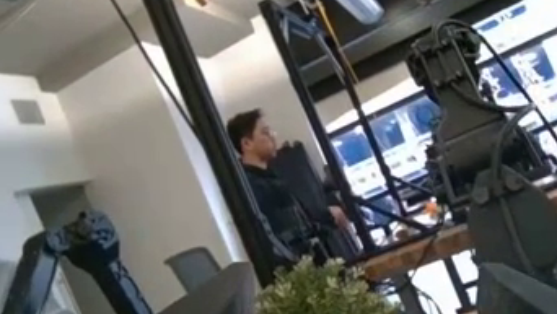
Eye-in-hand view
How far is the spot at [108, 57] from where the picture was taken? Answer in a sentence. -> The scene depth at the spot at [108, 57] is 437 cm.
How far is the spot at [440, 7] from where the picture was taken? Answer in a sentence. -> The scene depth at the spot at [440, 7] is 431 cm.
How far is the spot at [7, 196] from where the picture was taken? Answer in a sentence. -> The scene depth at the spot at [7, 196] is 383 cm.
